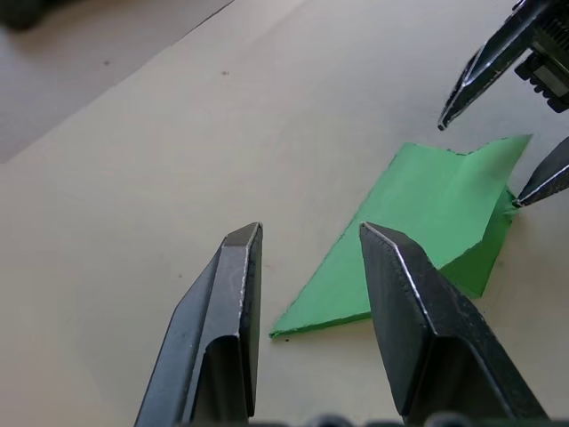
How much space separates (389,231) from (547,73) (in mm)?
136

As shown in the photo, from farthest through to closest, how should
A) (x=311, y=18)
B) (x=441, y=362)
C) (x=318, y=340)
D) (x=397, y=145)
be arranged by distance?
(x=311, y=18) → (x=397, y=145) → (x=318, y=340) → (x=441, y=362)

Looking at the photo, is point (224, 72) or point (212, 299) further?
point (224, 72)

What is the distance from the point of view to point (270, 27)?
0.27 meters

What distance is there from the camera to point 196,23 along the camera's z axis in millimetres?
276

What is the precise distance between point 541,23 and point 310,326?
0.16 meters

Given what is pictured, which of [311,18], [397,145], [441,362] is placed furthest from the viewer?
[311,18]

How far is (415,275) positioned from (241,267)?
1.37 inches

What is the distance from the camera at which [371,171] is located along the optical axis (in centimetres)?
19.0

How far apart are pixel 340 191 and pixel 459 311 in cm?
12.6

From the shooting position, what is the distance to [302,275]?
6.50 inches

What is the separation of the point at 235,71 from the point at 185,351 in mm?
219

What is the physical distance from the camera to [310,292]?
16.1 cm

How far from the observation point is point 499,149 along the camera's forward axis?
17.7 centimetres

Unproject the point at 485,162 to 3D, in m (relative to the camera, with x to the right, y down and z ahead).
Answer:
(0.102, -0.025, 0.176)

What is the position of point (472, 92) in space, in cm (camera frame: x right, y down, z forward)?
(9.4, -6.0, 17.4)

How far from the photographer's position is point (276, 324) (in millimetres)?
153

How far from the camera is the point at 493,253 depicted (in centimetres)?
16.7

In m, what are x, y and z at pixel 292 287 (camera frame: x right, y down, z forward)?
(0.004, 0.035, 0.162)

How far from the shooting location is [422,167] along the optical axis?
0.638ft

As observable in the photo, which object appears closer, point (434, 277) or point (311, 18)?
point (434, 277)

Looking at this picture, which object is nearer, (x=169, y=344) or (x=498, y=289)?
(x=169, y=344)

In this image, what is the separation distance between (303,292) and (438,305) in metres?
0.10
